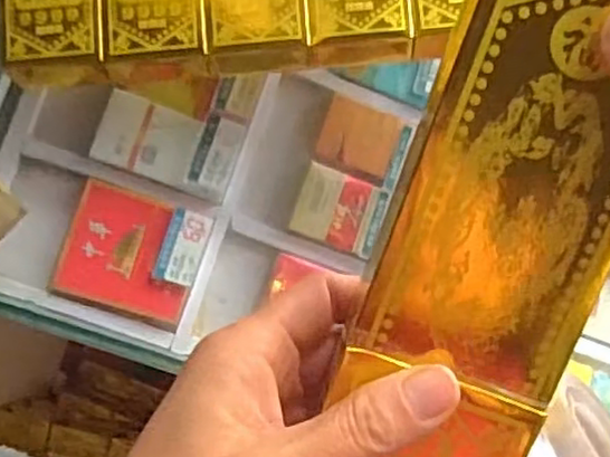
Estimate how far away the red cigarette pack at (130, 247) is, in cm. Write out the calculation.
Opposite edges: (69, 225), (199, 269)
Real size ≈ 9.6 cm
Size in pixels = √((199 - 69)² + (269 - 225)²) = 137 px
Focal length ≈ 750 px
Distance from the camera = focal length × real size / size in pixels = 750 × 9.6 / 137 = 52.6 cm
